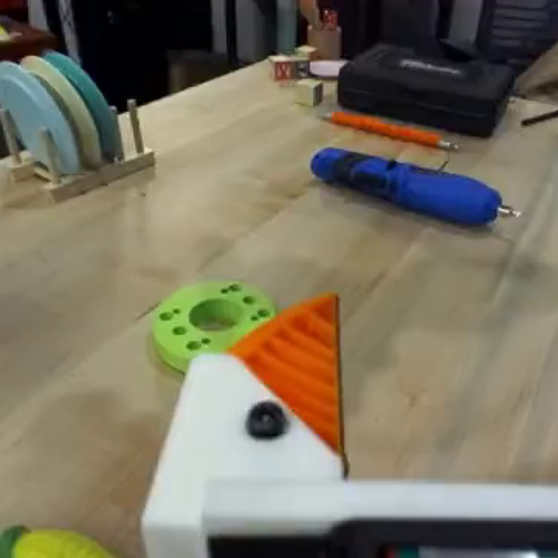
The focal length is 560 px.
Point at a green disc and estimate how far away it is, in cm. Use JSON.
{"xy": [211, 312], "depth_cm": 42.6}
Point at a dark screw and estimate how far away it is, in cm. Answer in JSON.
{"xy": [267, 425], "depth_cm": 13.0}
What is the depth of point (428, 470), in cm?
33.8
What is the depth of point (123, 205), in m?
0.565
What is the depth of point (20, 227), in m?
0.521
